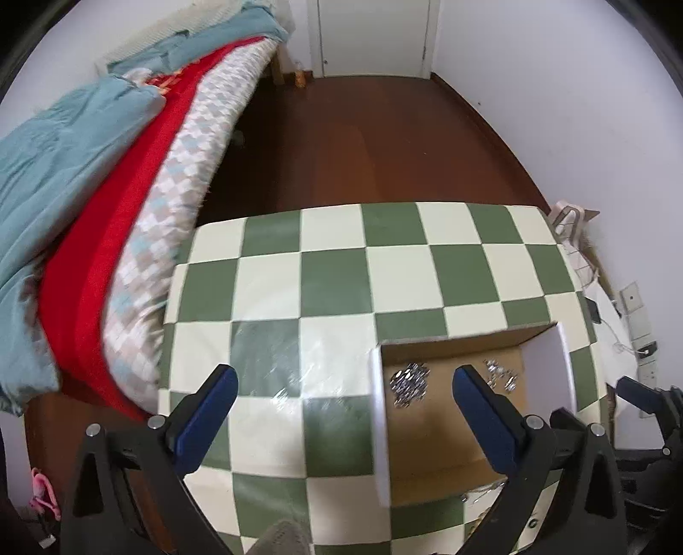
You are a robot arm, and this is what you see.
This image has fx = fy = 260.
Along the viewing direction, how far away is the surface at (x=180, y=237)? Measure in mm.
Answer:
346 mm
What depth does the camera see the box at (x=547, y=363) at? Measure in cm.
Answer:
18.5 cm
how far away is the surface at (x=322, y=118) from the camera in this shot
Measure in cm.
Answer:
119.1 cm
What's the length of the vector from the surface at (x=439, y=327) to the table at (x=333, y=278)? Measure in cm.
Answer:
12.1 cm
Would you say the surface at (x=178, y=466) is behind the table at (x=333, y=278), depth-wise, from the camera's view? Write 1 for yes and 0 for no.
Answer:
0
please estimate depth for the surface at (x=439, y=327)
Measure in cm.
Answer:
25.1 cm
